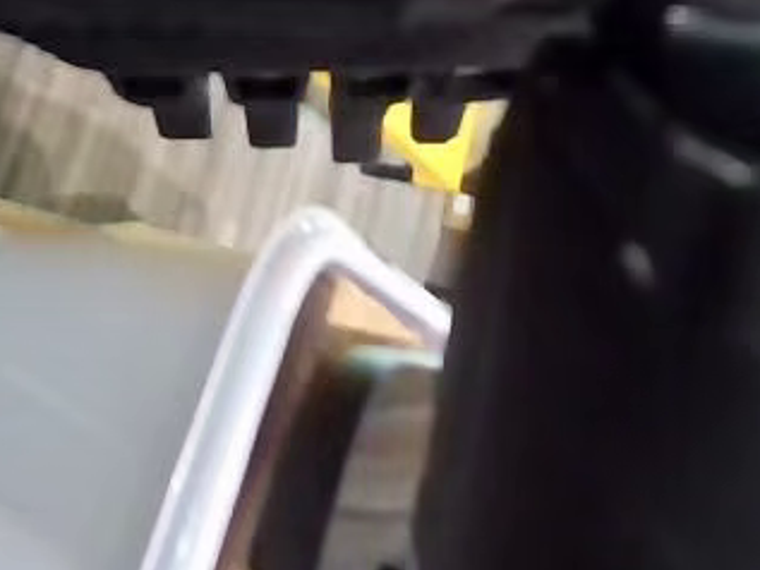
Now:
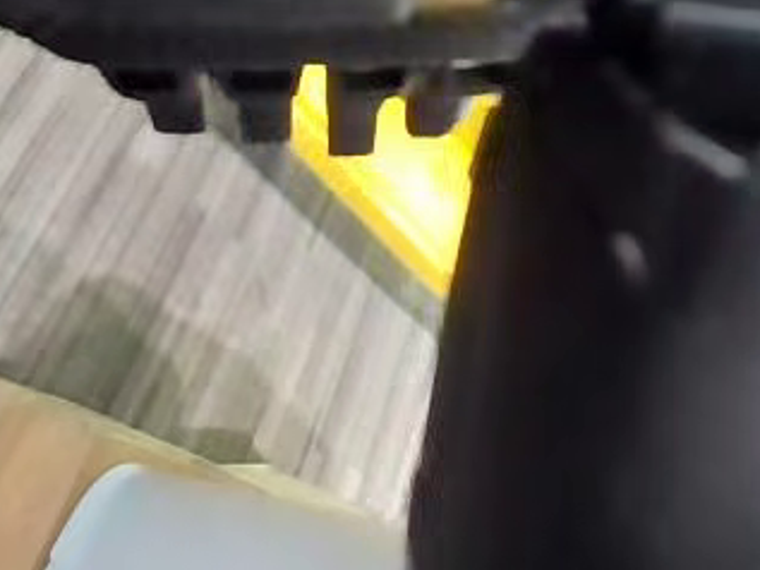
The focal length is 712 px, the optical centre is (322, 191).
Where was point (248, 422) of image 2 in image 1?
[120, 187]
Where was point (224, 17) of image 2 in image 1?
on the gripper
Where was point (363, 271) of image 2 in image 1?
hidden
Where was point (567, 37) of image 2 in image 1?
on the gripper
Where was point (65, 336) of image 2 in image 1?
out of view
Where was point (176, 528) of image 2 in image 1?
[29, 274]
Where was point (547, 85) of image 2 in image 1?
on the gripper
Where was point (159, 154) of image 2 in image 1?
out of view
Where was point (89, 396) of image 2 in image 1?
out of view
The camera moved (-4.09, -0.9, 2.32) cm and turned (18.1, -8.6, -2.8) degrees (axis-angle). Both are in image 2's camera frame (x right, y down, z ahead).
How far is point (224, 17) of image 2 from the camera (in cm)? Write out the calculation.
In image 1: it moves with the camera, so can't triangulate
Depth ≈ 6.1 cm
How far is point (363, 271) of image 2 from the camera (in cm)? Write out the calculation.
In image 1: hidden, so can't triangulate
Depth ≈ 116.7 cm
